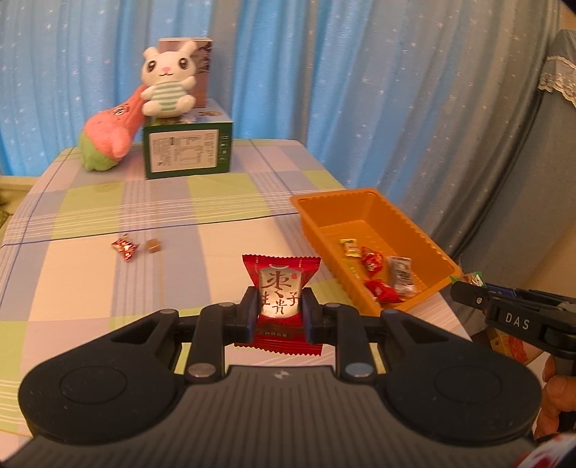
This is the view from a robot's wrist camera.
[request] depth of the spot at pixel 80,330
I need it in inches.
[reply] 10.6 in
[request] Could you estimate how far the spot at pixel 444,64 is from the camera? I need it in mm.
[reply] 729 mm
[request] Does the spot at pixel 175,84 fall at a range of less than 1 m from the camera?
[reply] yep
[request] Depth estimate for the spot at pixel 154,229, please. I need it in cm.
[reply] 44.4 cm
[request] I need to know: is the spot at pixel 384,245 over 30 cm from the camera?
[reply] yep
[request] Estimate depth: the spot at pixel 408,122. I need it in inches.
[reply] 36.6 in
